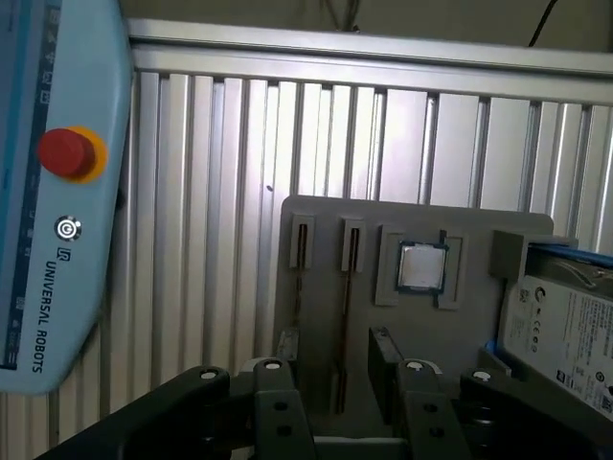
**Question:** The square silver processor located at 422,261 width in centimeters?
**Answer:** 3.2 centimetres.

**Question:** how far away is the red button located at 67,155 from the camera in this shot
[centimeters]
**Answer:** 22.8 centimetres.

